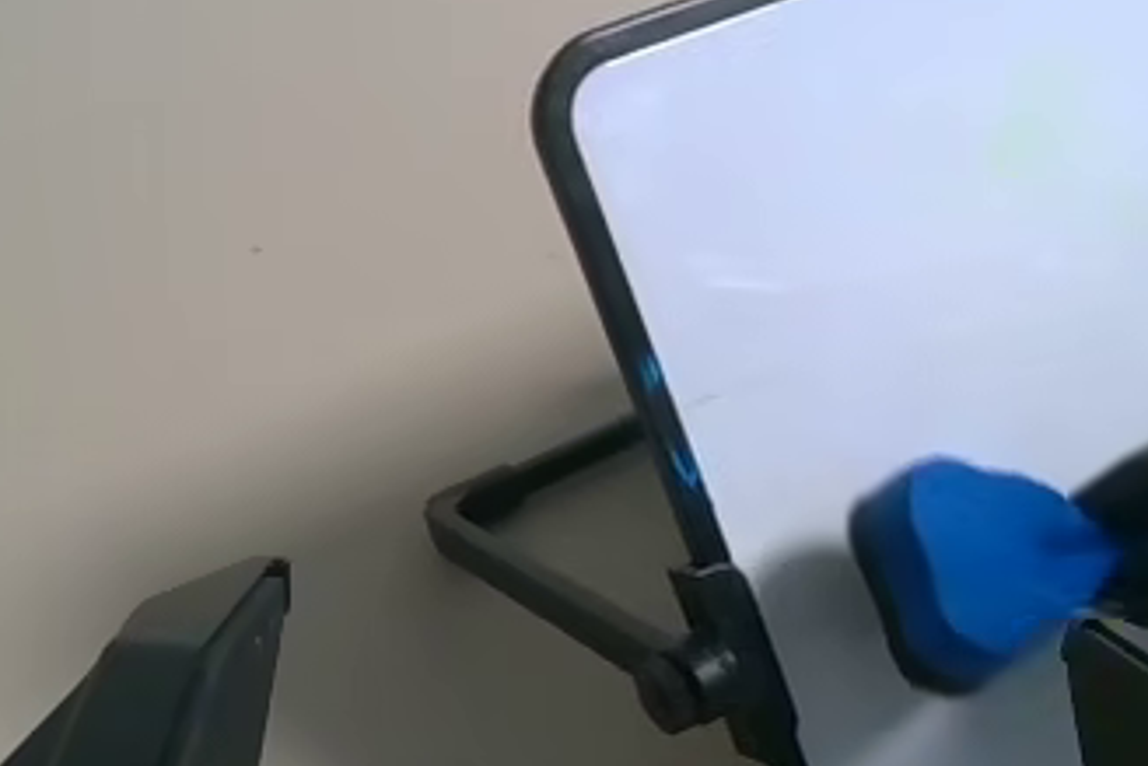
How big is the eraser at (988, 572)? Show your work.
Real span: about 3.7 cm
Edges: (912, 466), (1038, 642)
Span in pixels = sqrt((1038 - 912)^2 + (642 - 466)^2) = 216 px
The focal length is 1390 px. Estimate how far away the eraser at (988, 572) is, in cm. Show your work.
Depth = focal length * real span / span in pixels = 1390 * 3.7 / 216 = 23.8 cm
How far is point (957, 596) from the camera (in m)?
0.227
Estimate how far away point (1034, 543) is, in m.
0.237
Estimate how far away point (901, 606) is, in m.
0.230
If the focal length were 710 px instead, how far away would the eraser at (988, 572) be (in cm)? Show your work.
Depth = focal length * real span / span in pixels = 710 * 3.7 / 216 = 12.2 cm
